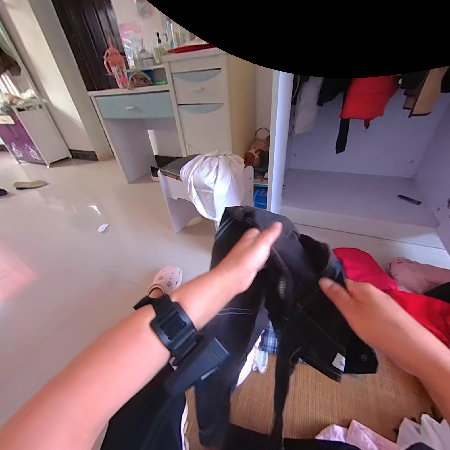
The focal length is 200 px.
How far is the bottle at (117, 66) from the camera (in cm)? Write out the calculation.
Edges: (108, 38), (120, 88)
Real span ≈ 33.8 cm
Apparent span = √((120 - 108)² + (88 - 38)²) = 51 px
Distance = focal length · real span / apparent span = 200 · 33.8 / 51 = 132.5 cm
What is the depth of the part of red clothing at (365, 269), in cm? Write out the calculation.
Edges: (333, 249), (397, 289)
Real span ≈ 29.6 cm
Apparent span = √((397 - 333)² + (289 - 249)²) = 75 px
Distance = focal length · real span / apparent span = 200 · 29.6 / 75 = 78.9 cm
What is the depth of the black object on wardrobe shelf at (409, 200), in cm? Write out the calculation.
Edges: (397, 195), (421, 204)
Real span ≈ 13.2 cm
Apparent span = √((421 - 397)² + (204 - 195)²) = 26 px
Distance = focal length · real span / apparent span = 200 · 13.2 / 26 = 101.5 cm
